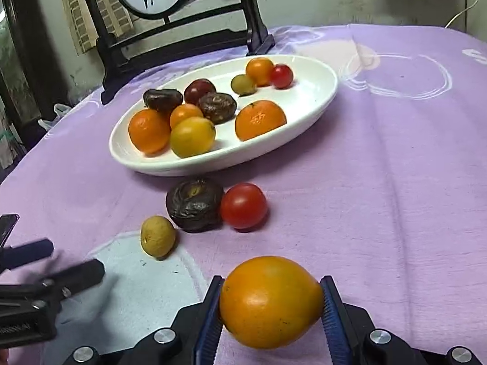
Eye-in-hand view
If the dark wrinkled fruit at (194, 203) were picked up and set down right beside the orange fruit at (269, 302), would it have moved mostly away from the camera or toward the camera?
toward the camera

With y measured upward from the image's bottom edge, is the y of the orange fruit at (269, 302) less than the y of the red tomato at (243, 205)?
yes

Which direction would be a mistaken instruction for sliding from the dark wrinkled fruit at (194, 203) over to the orange fruit at (269, 302) in this image, left or right?
left

If a robot sorting these two by position mixed up its rule and ordered them left-to-right instead of right-to-left, which comes first, the small yellow-green fruit at (157, 235) or the red tomato at (243, 205)?
the small yellow-green fruit

When swapping the orange fruit at (269, 302) and the dark wrinkled fruit at (194, 203), which object travels toward the left of the frame: the dark wrinkled fruit at (194, 203) or the orange fruit at (269, 302)?
the orange fruit

If a second camera were placed far out along the first camera's view direction, facing back at it, which object would it see as more distant, the orange fruit at (269, 302) or the dark wrinkled fruit at (194, 203)?
the orange fruit

